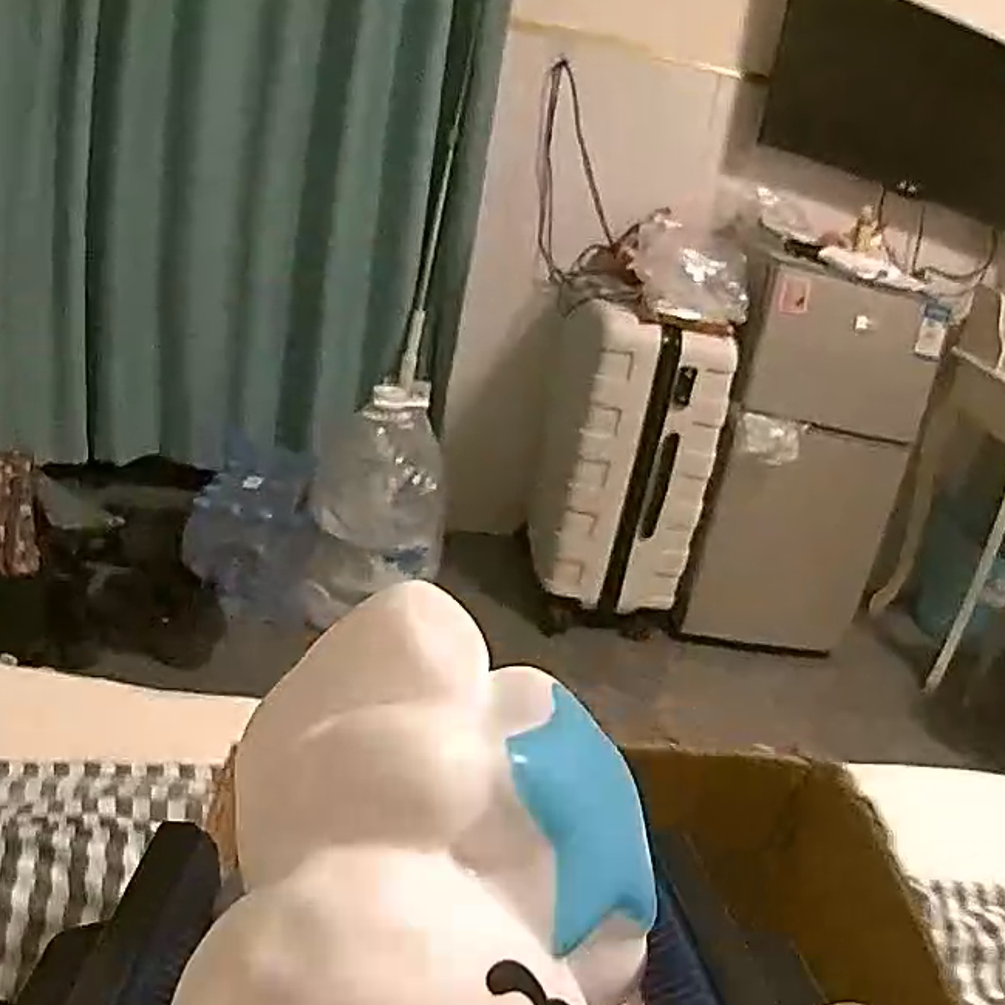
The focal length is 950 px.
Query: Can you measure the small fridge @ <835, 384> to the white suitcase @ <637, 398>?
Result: 0.40 metres
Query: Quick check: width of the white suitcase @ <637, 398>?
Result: 0.34 metres
